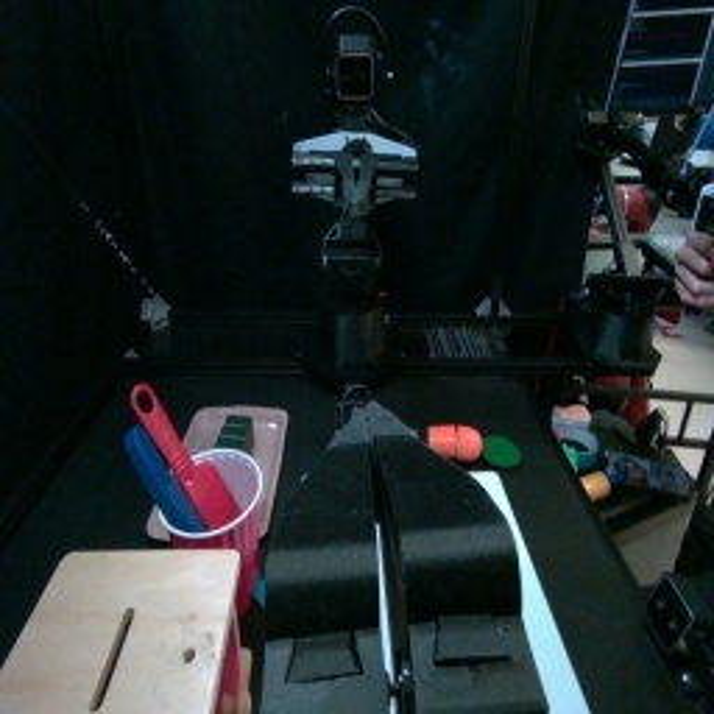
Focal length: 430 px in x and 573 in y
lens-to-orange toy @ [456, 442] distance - 580 millimetres
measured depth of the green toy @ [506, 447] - 607 millimetres
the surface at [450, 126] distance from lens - 793 millimetres
